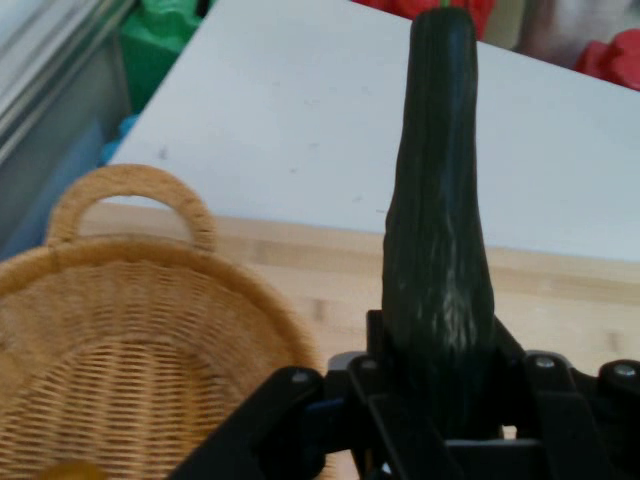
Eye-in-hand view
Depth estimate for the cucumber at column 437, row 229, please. 15.1cm
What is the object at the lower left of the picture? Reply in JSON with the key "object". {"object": "wicker basket"}
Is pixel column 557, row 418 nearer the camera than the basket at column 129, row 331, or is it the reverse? Pixel column 557, row 418
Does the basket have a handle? Yes, a rounded handle can be seen on the basket.
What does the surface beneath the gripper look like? Light wood beside a flat white area
